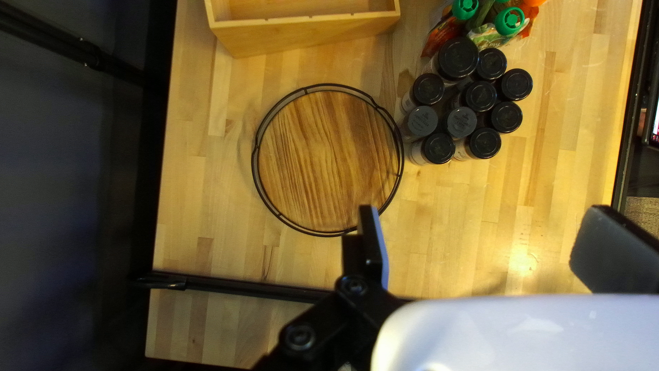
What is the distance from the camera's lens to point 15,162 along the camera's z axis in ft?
1.679

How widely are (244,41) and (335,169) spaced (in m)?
0.236

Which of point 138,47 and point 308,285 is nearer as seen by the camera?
point 308,285

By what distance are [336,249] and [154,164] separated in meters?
0.498

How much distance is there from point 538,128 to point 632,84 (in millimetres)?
167

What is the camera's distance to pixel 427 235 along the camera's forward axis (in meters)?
0.615

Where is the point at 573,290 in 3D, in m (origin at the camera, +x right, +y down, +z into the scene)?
(0.418, 0.165, 0.614)

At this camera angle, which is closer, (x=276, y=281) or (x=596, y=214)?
(x=596, y=214)

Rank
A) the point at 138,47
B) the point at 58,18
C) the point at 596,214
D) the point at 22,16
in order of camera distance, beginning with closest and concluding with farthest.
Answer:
1. the point at 596,214
2. the point at 22,16
3. the point at 58,18
4. the point at 138,47

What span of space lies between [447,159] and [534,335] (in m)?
0.453

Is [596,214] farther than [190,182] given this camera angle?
No

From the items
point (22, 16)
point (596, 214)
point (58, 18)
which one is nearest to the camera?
point (596, 214)

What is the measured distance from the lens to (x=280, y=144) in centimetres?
58.7

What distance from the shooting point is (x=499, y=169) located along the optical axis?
23.91 inches

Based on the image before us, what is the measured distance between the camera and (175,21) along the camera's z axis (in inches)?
23.99

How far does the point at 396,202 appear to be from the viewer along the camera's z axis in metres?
0.613

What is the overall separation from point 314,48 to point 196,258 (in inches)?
16.11

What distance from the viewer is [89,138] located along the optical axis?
647mm

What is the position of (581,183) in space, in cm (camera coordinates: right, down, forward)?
(42.7, -1.7, 60.6)

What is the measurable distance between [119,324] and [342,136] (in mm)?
621

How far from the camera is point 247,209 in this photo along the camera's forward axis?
2.027ft

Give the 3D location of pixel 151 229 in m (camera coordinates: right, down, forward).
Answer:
(-0.361, 0.075, 0.739)

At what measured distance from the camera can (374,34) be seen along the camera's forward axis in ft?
1.930
